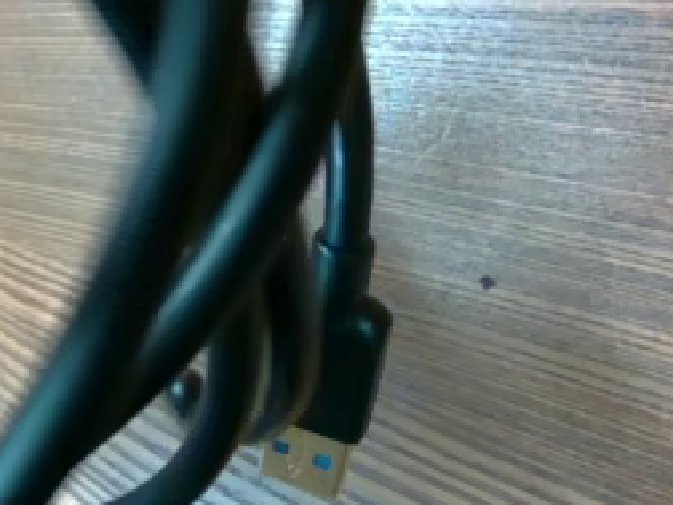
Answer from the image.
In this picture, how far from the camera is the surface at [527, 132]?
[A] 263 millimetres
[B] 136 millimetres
A
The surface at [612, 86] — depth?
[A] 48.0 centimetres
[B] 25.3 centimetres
B
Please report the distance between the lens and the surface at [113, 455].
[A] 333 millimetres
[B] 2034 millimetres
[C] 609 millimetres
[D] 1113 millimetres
A
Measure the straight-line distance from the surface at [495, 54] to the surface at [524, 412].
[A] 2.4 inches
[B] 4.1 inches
B
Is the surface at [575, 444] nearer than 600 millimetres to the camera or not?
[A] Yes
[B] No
A
